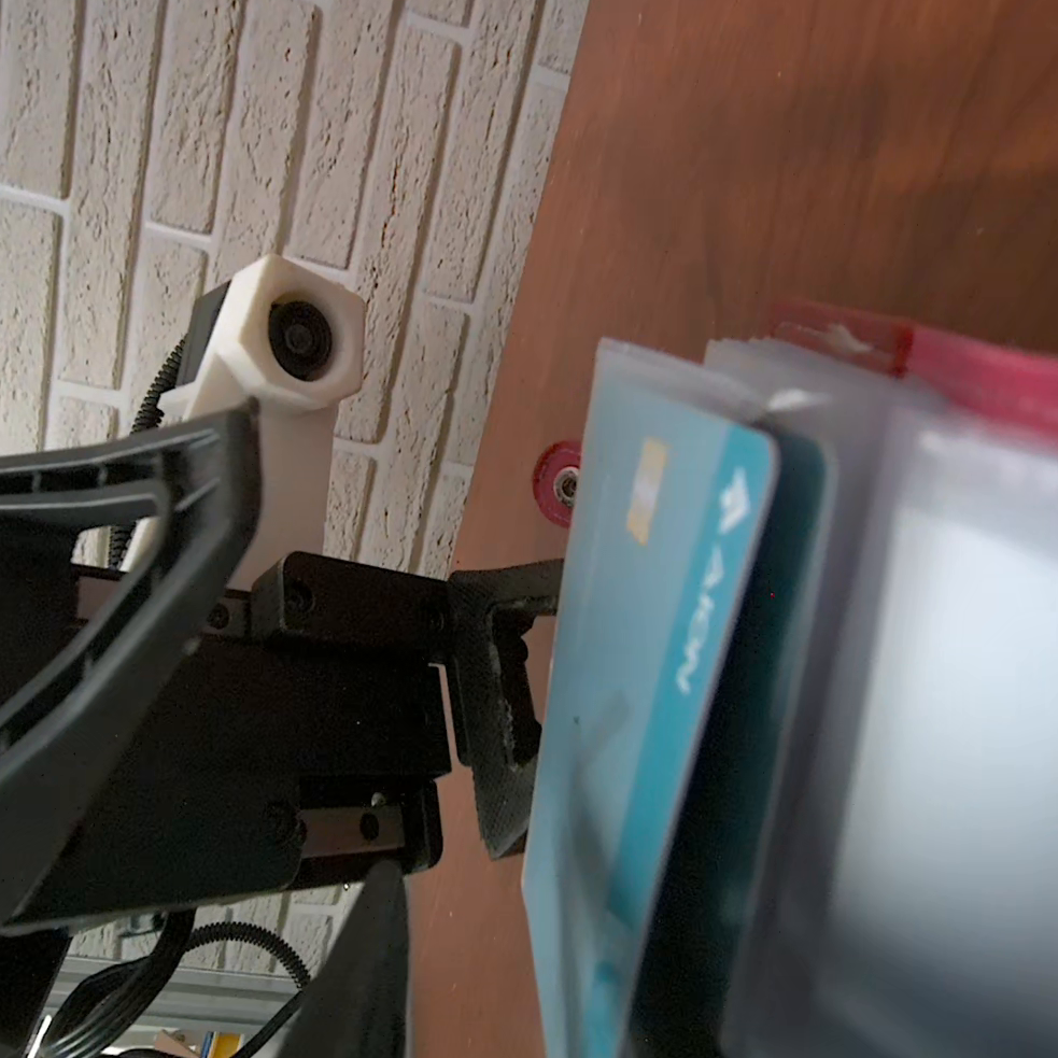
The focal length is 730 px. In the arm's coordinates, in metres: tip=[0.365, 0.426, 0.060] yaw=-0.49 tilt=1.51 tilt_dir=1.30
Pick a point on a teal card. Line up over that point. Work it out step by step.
Teal card: pixel (665, 637)
Where the gripper would land: (826, 939)
Error right in the picture ≈ 0.045 m (measured parallel to the ground, though from here the point appears left of the landing spot)
Error up in the picture ≈ 0.006 m
Picture right, in the arm's axes = (cos(yaw), sin(yaw)) = (cos(-0.49), sin(-0.49)) = (0.882, -0.471)
Picture up, in the arm's axes = (-sin(yaw), cos(yaw)) = (0.471, 0.882)
Move = error right * picture right + error up * picture up = 0.045 * (0.882, -0.471) + 0.006 * (0.471, 0.882) = (0.043, -0.016) m
New position = tip + move = (0.365, 0.426) + (0.043, -0.016) = (0.408, 0.410) m
Length of the move = sqrt(0.043^2 + (-0.016)^2) = 0.046 m
Lined up before the move (within 0.02 m)? 0.046 >= 0.02, so no
